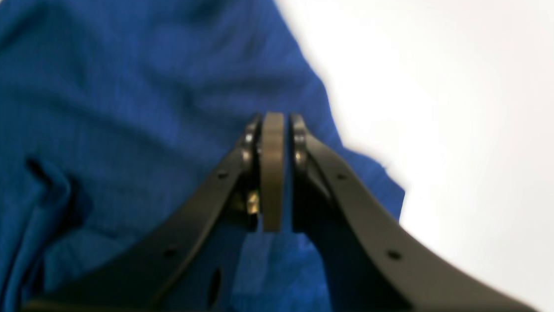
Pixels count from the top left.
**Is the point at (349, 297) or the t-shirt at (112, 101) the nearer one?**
point at (349, 297)

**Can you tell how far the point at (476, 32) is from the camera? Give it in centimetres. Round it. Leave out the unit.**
16

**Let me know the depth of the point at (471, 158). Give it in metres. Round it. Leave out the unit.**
0.16

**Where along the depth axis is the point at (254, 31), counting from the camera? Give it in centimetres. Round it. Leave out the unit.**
17

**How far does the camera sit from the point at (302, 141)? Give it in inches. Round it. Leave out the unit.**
4

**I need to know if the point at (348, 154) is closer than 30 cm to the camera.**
yes

